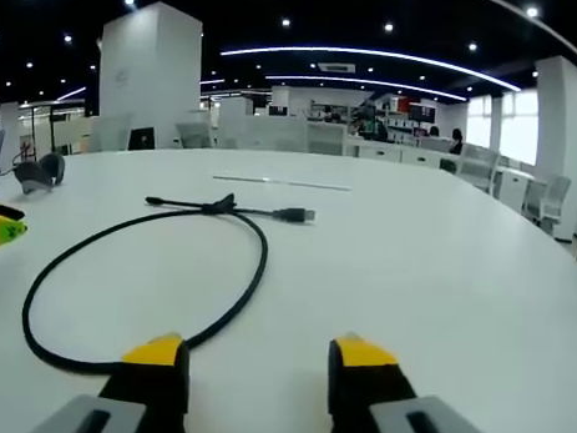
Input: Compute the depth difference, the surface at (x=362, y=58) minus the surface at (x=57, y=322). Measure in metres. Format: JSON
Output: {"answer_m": 4.92}
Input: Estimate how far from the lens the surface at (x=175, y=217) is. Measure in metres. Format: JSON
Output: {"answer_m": 0.33}
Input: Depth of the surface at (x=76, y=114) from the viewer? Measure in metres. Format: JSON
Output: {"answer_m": 4.44}
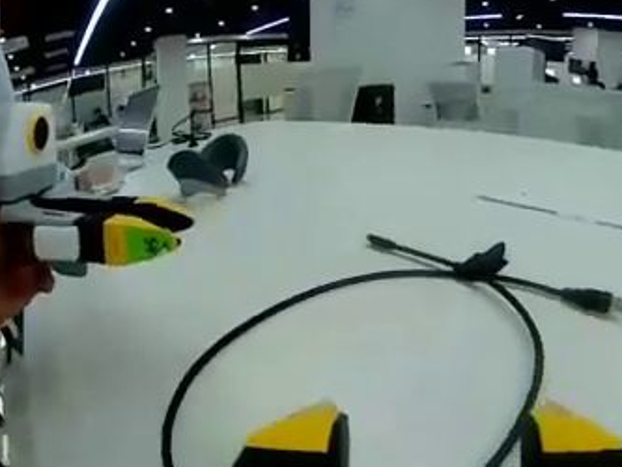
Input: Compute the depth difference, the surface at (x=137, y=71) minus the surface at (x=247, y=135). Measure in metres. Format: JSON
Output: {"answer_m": 4.59}
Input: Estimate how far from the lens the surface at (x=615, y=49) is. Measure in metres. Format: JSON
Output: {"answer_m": 4.24}
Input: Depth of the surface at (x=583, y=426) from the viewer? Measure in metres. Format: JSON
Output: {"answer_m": 0.07}
